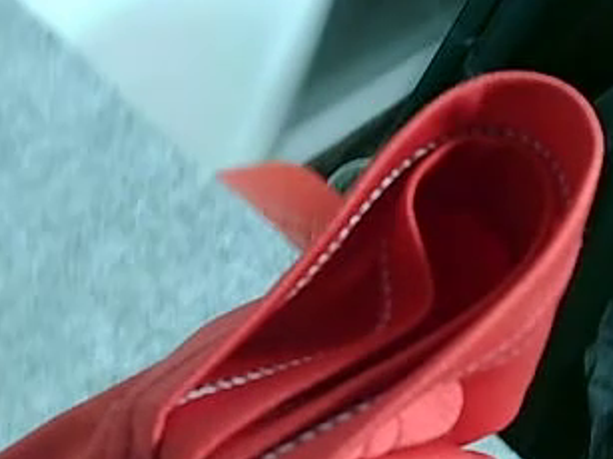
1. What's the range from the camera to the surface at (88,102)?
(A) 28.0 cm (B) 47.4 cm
(B)
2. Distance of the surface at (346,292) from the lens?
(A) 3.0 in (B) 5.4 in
(B)
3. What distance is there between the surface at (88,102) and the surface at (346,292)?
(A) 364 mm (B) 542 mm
(A)
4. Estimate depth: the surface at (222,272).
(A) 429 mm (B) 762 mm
(A)
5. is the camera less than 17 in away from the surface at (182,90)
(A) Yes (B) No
(B)
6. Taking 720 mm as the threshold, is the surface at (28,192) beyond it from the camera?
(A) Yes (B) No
(B)
